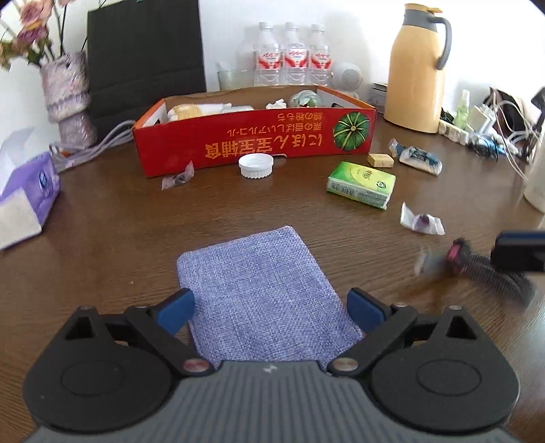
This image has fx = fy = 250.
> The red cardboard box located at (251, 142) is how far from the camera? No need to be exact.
0.30 m
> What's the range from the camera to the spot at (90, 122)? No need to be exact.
0.44 m
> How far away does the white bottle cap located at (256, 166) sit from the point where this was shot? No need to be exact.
0.28 m
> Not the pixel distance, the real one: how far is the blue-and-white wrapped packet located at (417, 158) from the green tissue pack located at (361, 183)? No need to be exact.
0.15 m
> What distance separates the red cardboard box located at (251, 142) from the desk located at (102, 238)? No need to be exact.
0.21 m
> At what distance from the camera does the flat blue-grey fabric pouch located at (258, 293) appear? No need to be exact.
0.16 m
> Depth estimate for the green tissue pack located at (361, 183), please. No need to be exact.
0.24 m
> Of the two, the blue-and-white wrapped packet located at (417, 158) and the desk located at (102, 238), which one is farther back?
the blue-and-white wrapped packet
